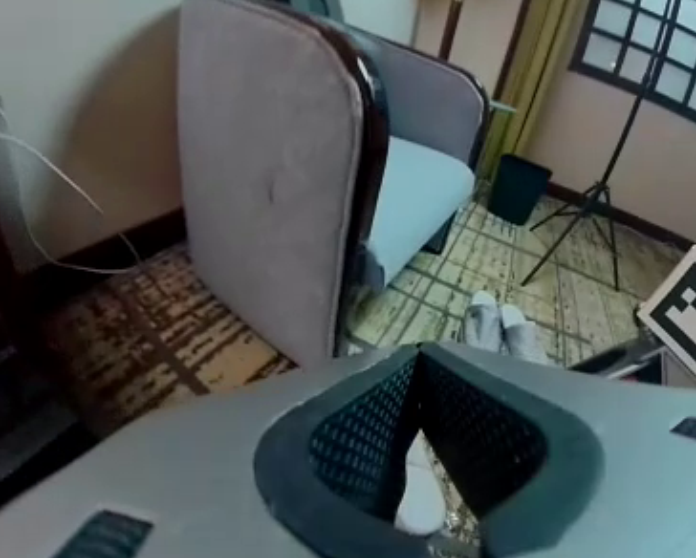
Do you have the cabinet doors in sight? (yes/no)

no

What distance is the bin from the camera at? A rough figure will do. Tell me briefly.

About 1.23m.

